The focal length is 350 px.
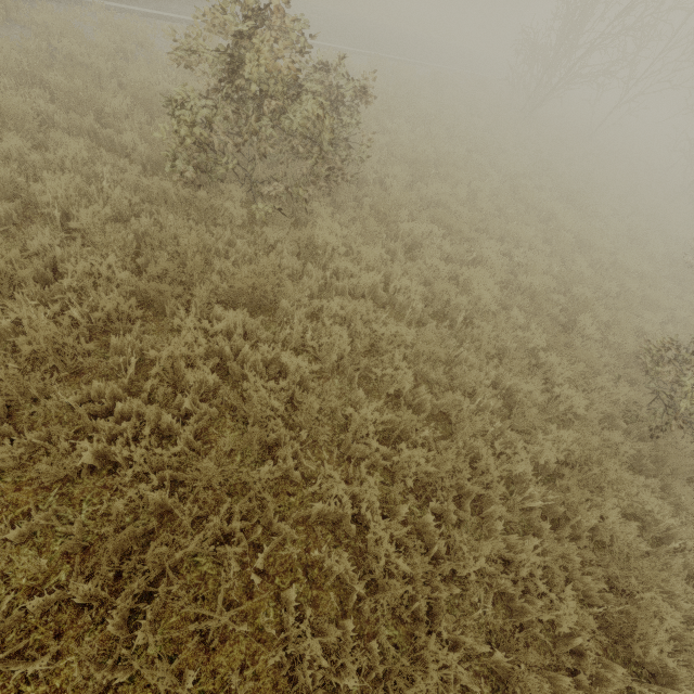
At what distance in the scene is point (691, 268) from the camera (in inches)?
440

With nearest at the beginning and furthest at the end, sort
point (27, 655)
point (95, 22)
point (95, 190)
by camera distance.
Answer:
1. point (27, 655)
2. point (95, 190)
3. point (95, 22)

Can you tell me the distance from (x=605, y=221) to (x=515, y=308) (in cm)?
876

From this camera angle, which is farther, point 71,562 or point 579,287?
point 579,287

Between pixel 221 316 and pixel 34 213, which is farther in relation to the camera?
pixel 34 213

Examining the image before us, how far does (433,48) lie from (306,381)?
97.1ft

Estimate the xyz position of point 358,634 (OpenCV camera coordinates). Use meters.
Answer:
(0.10, 2.63, 3.17)

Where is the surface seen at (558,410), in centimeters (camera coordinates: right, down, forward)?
(340, 102, 556)

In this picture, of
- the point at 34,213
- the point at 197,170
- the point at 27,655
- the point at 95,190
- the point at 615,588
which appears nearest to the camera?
the point at 27,655

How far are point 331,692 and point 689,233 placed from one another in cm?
1891

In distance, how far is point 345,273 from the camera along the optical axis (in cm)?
602

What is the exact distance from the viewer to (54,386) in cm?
351

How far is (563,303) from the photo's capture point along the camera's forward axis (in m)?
7.59

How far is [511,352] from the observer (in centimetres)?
582

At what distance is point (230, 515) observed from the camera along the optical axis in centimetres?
342

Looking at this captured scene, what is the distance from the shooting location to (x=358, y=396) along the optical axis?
457 centimetres

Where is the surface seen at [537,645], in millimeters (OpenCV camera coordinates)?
(1961, 3079, 3576)

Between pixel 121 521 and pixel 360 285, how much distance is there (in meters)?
4.37

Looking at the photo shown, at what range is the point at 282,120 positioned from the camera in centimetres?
580

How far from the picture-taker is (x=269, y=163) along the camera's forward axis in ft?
25.2

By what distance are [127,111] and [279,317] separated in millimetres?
5894

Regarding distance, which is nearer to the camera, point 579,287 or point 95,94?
point 95,94

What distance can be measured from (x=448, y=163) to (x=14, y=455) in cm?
1154
